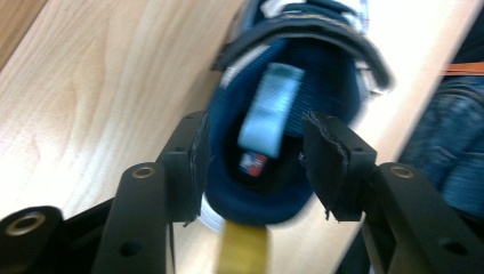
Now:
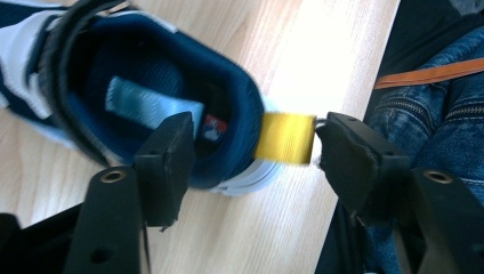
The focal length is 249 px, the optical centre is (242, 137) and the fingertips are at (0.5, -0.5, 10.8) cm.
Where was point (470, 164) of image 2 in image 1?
out of view
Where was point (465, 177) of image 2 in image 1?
out of view
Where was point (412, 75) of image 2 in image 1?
[477, 66]
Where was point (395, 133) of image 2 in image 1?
[451, 118]
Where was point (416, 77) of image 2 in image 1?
[480, 68]
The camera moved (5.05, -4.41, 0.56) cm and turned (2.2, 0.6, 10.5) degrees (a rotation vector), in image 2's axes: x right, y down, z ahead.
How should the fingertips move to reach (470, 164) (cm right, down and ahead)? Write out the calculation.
In image 1: out of view, so can't triangulate
Estimated depth ≈ 19.4 cm
Right of the camera ≈ 18.0 cm
Down from the camera ≈ 2.2 cm
Offset = (right, down, depth) - fingertips = (18.0, 2.2, 19.4) - (0.5, -0.5, 10.8) = (17.5, 2.7, 8.6) cm
Between the fingers? no
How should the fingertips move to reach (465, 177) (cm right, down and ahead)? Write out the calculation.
In image 1: out of view, so can't triangulate
Estimated depth ≈ 19.6 cm
Right of the camera ≈ 17.8 cm
Down from the camera ≈ 3.2 cm
Offset = (right, down, depth) - fingertips = (17.8, 3.2, 19.6) - (0.5, -0.5, 10.8) = (17.3, 3.7, 8.8) cm
Between the fingers? no
